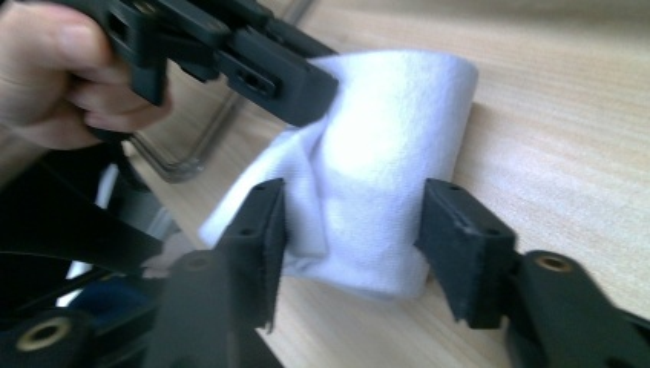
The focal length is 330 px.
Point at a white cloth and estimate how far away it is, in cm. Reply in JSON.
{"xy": [391, 138], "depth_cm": 11.2}
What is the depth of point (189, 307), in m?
0.054
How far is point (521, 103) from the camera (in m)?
0.126
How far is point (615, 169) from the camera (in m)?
0.104
